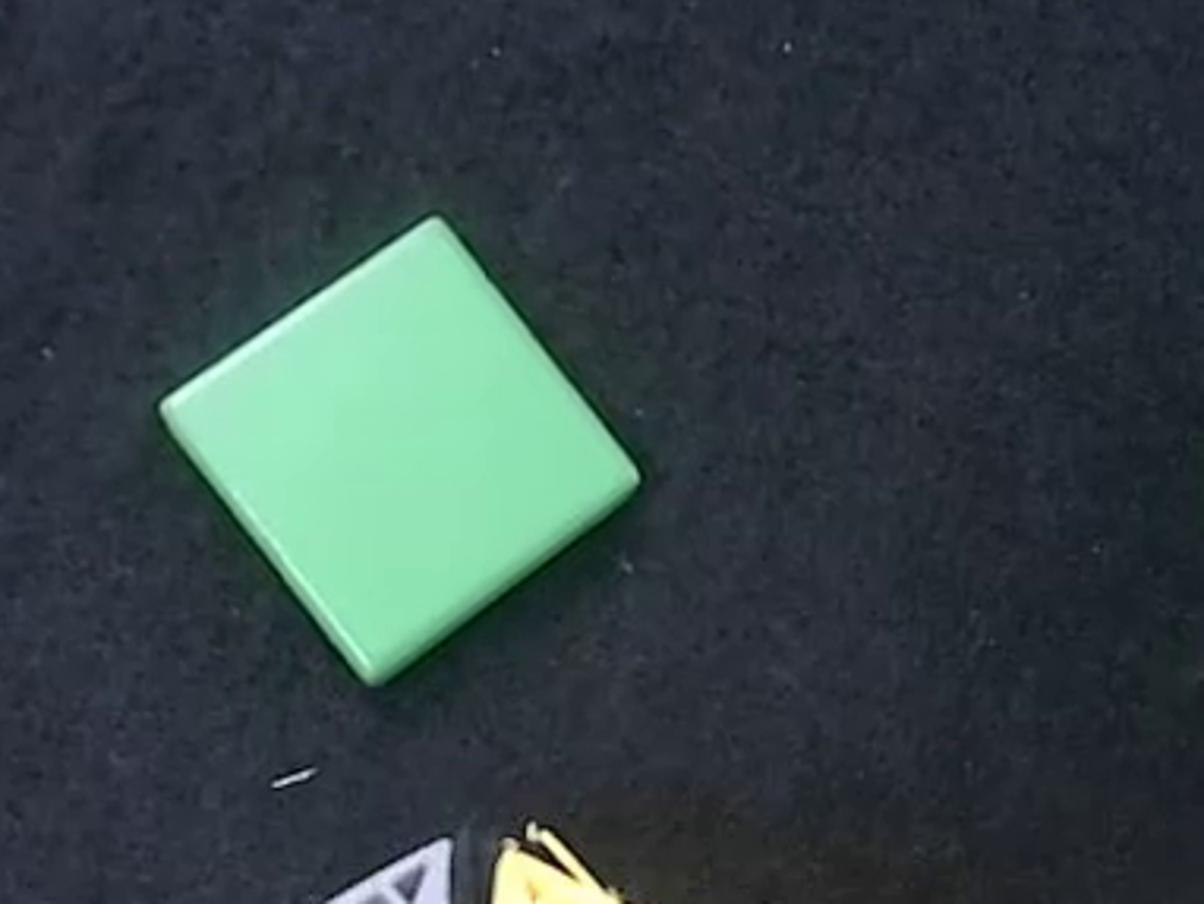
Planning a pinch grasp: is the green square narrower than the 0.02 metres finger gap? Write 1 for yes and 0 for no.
0
